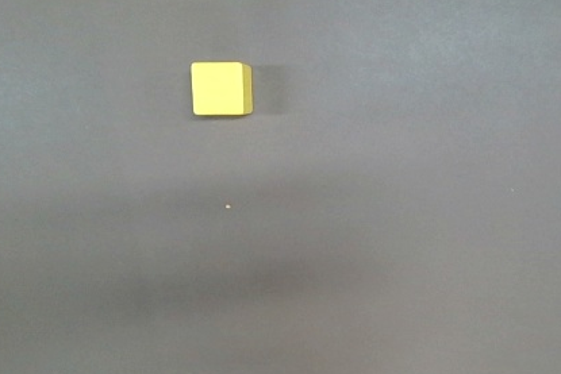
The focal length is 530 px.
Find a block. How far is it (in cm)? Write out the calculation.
Location: (222, 87)
Opposite edges: (192, 89), (252, 89)
Apparent size = 252 - 192 = 60 px
Actual size ≈ 5.5 cm
Distance = focal length * actual size / apparent size = 530 * 5.5 / 60 = 48.6 cm
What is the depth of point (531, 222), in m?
0.58
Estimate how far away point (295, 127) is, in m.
0.56
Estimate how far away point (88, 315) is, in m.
0.61
